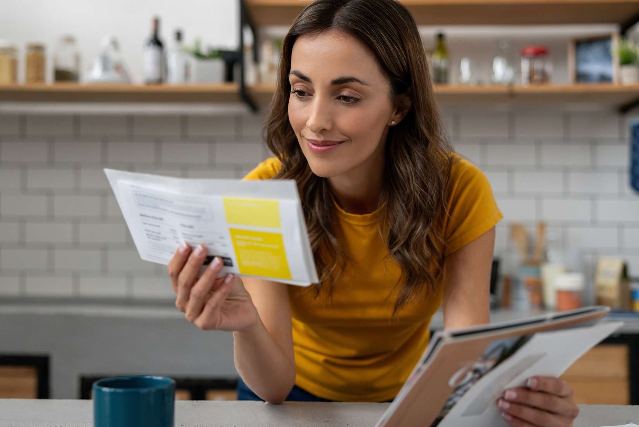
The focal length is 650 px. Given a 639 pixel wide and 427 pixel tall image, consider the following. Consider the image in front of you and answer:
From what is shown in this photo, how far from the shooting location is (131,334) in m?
2.49

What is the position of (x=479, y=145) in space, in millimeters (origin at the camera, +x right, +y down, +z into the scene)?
(734, -310, 3016)

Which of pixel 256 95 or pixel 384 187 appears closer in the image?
pixel 384 187

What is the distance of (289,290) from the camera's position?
1.32 meters

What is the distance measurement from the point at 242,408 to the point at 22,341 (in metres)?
1.75

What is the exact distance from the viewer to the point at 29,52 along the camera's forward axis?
2824 millimetres

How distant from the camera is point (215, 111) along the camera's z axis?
3.04 m

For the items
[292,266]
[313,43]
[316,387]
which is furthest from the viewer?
[316,387]

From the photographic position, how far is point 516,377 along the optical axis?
817 millimetres

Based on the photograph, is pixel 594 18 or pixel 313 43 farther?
pixel 594 18

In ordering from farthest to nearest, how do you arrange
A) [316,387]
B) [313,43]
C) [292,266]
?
[316,387], [313,43], [292,266]

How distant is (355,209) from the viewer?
141cm

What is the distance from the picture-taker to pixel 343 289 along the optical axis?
132 cm

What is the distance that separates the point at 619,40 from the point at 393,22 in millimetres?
1990

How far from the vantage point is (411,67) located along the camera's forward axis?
4.10 ft

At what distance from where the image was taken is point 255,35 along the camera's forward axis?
3001 mm

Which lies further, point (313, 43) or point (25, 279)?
point (25, 279)

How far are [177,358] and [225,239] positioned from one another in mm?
1757

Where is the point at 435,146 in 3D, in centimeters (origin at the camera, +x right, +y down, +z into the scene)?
(23, -14, 133)

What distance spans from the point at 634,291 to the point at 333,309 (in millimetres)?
1727

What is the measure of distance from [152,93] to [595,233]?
2058 millimetres

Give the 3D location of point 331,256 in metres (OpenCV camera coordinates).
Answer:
(0.02, 0.09, 1.33)

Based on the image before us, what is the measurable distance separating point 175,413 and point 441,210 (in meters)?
0.63
